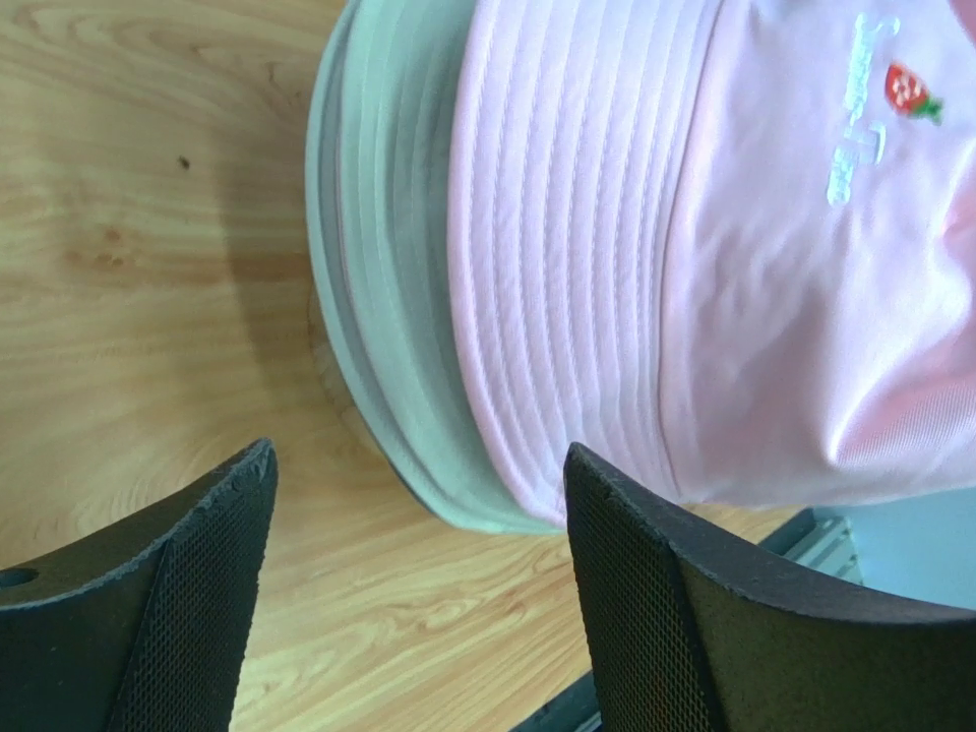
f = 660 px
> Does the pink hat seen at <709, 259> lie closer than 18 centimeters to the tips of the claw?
Yes.
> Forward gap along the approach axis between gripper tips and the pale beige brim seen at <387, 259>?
The forward distance from the fingertips along the approach axis to the pale beige brim seen at <387, 259> is 6.0 centimeters.
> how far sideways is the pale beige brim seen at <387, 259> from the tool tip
The off-center distance of the pale beige brim seen at <387, 259> from the gripper centerline is 0.9 centimeters left.
